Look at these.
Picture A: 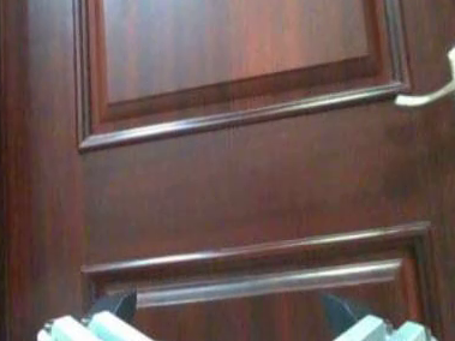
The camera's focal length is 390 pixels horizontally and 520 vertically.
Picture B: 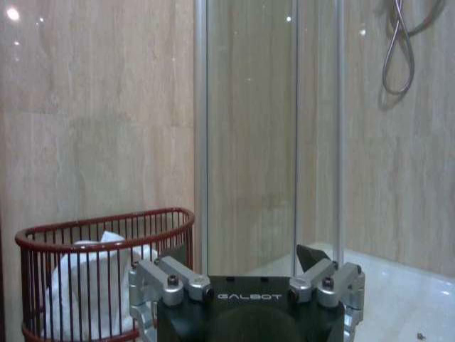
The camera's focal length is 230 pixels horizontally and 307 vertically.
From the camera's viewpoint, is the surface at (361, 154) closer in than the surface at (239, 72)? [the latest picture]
No
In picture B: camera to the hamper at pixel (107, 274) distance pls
46.4 cm
